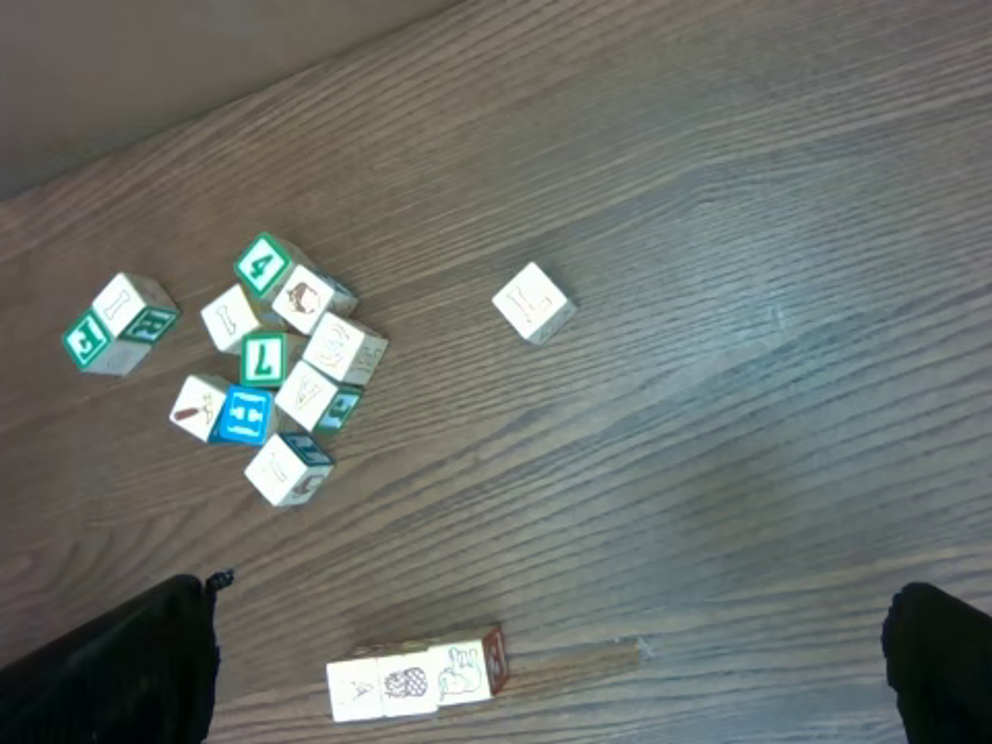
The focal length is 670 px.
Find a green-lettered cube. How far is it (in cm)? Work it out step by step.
Location: (133, 306)
Edges: (112, 333), (158, 286)
Size in pixels = sqrt((158 - 112)^2 + (333 - 286)^2) = 66 px
Actual size: about 4.0 cm
Depth = focal length * actual size / size in pixels = 670 * 4.0 / 66 = 40.6 cm
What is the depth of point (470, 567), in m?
0.374
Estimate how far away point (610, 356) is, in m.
0.367
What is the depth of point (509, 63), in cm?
39.8
